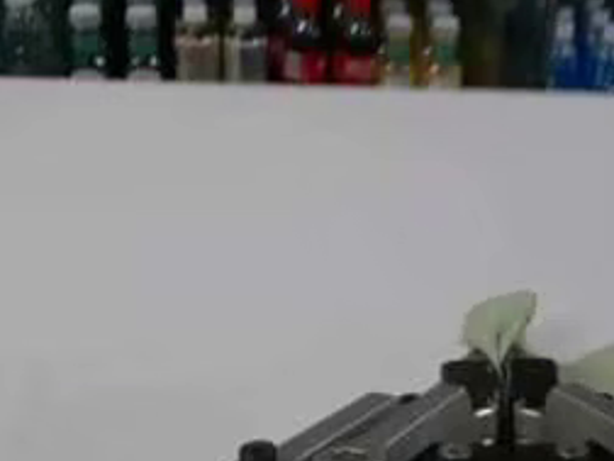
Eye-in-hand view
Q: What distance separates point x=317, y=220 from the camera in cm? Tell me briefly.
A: Looks like 34.0 cm.
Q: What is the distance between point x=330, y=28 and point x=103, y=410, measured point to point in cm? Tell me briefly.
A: Just about 97.3 cm.
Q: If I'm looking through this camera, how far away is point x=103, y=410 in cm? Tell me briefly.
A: I'd estimate 26.6 cm.
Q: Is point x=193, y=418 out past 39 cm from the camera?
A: no
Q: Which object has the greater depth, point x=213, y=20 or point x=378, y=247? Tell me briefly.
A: That's point x=213, y=20.
